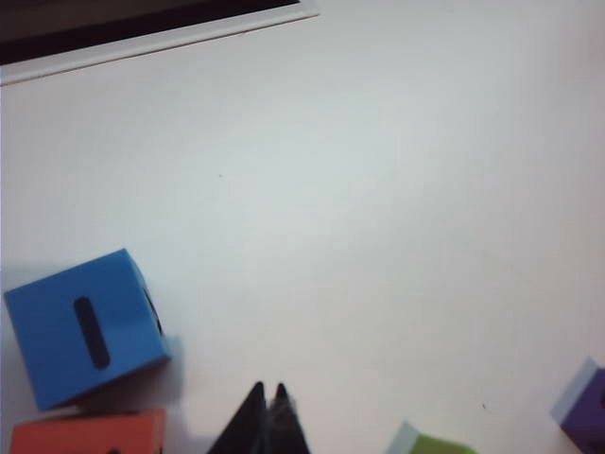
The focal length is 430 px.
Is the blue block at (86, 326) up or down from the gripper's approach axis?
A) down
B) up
A) down

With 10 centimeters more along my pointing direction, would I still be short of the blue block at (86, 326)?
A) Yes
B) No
B) No

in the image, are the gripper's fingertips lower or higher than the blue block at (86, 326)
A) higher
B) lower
B) lower

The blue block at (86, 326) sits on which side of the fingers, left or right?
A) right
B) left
B) left

